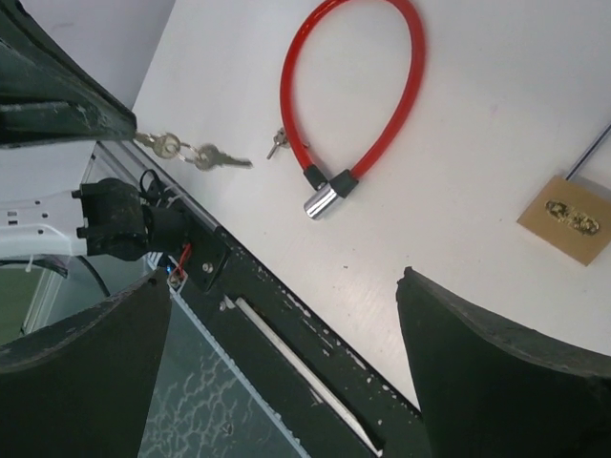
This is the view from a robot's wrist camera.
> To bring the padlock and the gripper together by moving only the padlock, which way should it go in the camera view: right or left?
left
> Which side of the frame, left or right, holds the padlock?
right
